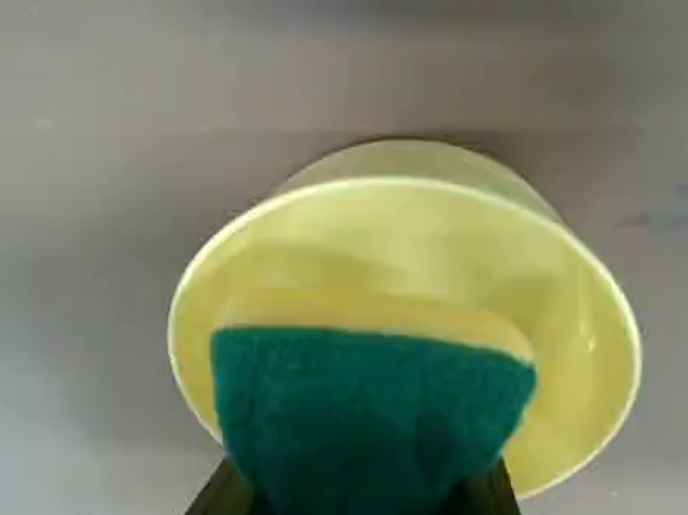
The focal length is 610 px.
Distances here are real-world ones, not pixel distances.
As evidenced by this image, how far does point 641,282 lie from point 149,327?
6.42 inches

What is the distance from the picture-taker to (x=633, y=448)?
21.8cm

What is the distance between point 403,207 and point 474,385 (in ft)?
0.22

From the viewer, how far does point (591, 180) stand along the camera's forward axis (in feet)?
0.52

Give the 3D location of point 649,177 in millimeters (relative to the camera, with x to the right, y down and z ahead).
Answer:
(82, -22, 156)

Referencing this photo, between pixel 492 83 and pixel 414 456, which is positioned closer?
pixel 414 456

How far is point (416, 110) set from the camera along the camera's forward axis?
15.6 centimetres

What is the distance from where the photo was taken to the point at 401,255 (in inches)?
6.91

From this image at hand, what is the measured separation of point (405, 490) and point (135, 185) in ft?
0.39

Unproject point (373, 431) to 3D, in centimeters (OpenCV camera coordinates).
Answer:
(0.6, 3.3, 11.4)

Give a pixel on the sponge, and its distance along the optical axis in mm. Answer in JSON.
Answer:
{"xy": [367, 442], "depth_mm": 115}

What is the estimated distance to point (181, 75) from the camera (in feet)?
0.53

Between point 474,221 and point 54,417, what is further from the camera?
point 54,417

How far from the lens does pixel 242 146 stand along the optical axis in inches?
6.69

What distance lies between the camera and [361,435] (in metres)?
0.12

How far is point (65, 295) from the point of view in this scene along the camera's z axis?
21.2cm

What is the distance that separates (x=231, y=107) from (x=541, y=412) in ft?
0.39
